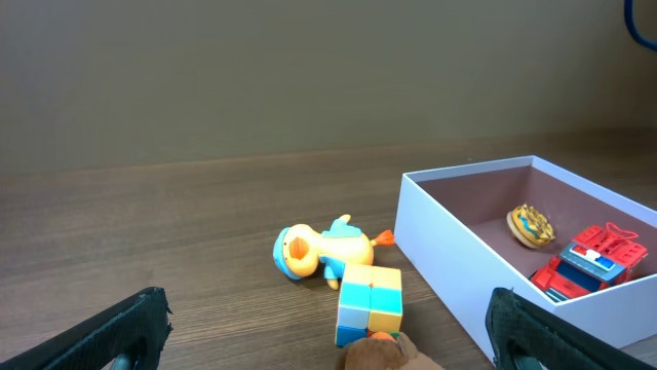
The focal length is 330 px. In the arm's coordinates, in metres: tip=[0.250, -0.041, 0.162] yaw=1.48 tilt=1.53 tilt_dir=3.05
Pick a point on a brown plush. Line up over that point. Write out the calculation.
Brown plush: pixel (371, 354)
Spot straight below the gripper: below the picture
Offset right in the picture ≈ 0.030 m
Offset up in the picture ≈ 0.065 m
Picture right, in the arm's axes = (cos(yaw), sin(yaw)) = (cos(1.48), sin(1.48)) = (0.091, 0.996)
Picture up, in the arm's axes = (-sin(yaw), cos(yaw)) = (-0.996, 0.091)
Move = offset right × picture right + offset up × picture up = 0.030 × (0.091, 0.996) + 0.065 × (-0.996, 0.091) = (-0.062, 0.036) m
Goal = tip + move = (0.250, -0.041) + (-0.062, 0.036) = (0.188, -0.005) m
Length of the move = √((-0.062)² + 0.036²) = 0.072 m
Already lined up (within 0.02 m)? 0.072 ≥ 0.02, so no
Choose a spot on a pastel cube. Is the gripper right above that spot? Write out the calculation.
Pastel cube: pixel (386, 276)
Spot straight below the gripper: below the picture
Offset right in the picture ≈ 0.053 m
Offset up in the picture ≈ 0.145 m
Picture right, in the arm's axes = (cos(yaw), sin(yaw)) = (cos(1.48), sin(1.48)) = (0.091, 0.996)
Picture up, in the arm's axes = (-sin(yaw), cos(yaw)) = (-0.996, 0.091)
Move = offset right × picture right + offset up × picture up = 0.053 × (0.091, 0.996) + 0.145 × (-0.996, 0.091) = (-0.140, 0.066) m
Goal = tip + move = (0.250, -0.041) + (-0.140, 0.066) = (0.110, 0.025) m
Length of the move = √((-0.140)² + 0.066²) = 0.155 m
Lined up (within 0.02 m)? 0.155 ≥ 0.02, so no
